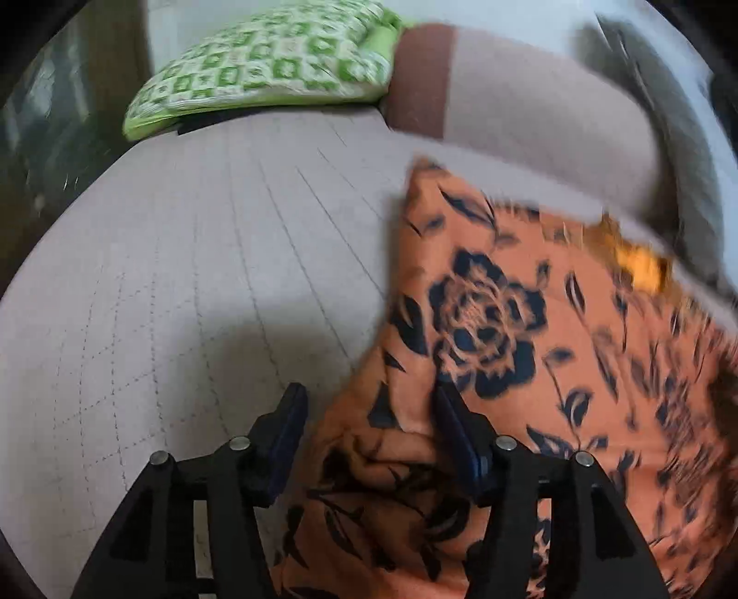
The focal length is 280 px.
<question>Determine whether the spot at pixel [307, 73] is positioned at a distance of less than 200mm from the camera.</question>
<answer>No</answer>
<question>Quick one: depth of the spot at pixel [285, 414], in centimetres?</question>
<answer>9.1cm</answer>
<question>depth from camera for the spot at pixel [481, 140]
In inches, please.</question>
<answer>13.6in</answer>
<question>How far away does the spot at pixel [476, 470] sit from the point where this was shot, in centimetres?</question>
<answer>6.7cm</answer>
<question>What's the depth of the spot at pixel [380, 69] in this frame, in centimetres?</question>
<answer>32.6cm</answer>
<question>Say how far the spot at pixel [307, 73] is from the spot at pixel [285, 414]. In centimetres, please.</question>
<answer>46.1cm</answer>
